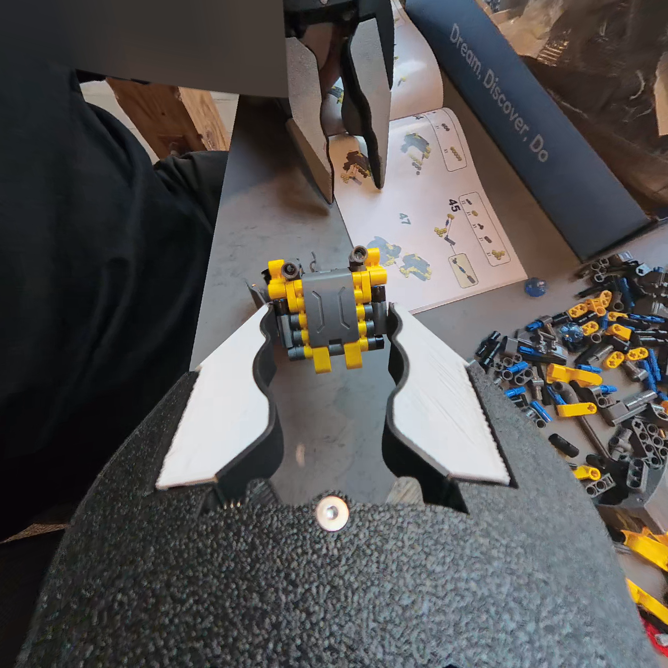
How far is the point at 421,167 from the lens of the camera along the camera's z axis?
241mm

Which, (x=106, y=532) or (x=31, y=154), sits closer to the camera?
(x=106, y=532)

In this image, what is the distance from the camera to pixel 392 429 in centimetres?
7.2

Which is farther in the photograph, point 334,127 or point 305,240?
point 334,127

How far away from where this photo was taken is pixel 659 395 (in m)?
0.201

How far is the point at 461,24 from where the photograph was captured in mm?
238

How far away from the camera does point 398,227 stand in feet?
0.781

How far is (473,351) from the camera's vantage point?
0.215 m

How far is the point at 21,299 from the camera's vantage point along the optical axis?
0.593 ft

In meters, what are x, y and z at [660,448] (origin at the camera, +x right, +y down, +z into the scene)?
(0.221, 0.077, 0.190)

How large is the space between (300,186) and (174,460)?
9.74 inches

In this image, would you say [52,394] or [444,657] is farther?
[52,394]

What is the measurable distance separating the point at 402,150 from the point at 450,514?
0.277m

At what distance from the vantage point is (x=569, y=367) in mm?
206

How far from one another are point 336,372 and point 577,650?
7.02 inches

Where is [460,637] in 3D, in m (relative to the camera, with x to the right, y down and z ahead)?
(0.017, 0.042, 0.038)

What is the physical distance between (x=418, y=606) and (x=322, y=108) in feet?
1.081
